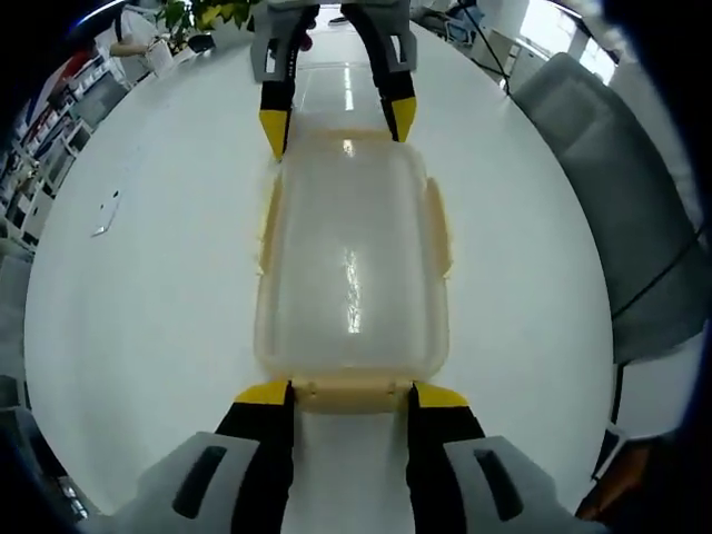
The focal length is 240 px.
Along the depth axis, the point at [286, 167] lies beyond the point at [239, 358] by 33 mm.
The distance between the lens and the point at [283, 278] is 130 mm.
The estimated depth of the point at [427, 168] from the camera is 173 mm.
The estimated depth of the point at [512, 175] from the camera is 178 mm.
